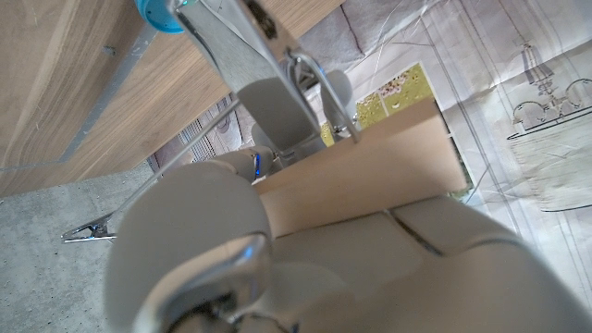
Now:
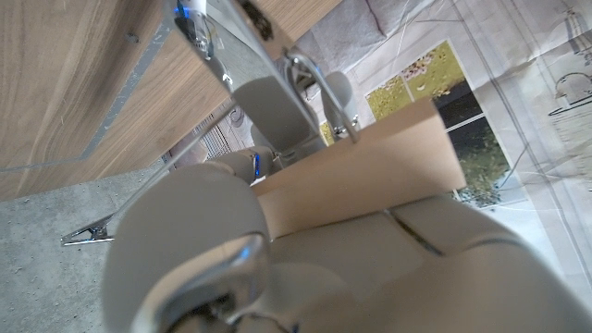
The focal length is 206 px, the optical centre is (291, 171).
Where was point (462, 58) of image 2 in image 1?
[433, 81]
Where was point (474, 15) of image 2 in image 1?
[443, 41]
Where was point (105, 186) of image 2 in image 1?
[87, 188]
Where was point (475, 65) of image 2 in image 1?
[444, 88]
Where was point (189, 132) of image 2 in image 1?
[174, 136]
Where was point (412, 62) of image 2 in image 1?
[388, 81]
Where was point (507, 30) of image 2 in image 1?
[472, 57]
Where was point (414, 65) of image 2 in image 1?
[390, 83]
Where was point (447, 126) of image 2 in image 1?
hidden
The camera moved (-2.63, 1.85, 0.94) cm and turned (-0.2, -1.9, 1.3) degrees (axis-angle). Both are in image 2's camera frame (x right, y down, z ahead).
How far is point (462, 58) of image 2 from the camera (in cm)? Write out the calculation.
In image 1: (433, 81)
Lens distortion: small, but non-square pixels can throw off triangulation
Estimated depth ~ 32.6 cm
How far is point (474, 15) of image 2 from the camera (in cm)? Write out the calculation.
In image 1: (443, 41)
Lens distortion: small, but non-square pixels can throw off triangulation
Estimated depth ~ 31.4 cm
